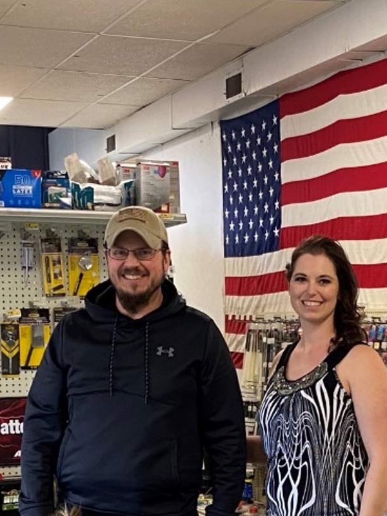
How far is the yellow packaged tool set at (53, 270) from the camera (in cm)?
365.4
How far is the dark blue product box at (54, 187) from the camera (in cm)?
354.9
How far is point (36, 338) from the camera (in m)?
3.613
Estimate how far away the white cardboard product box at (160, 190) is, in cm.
369.9
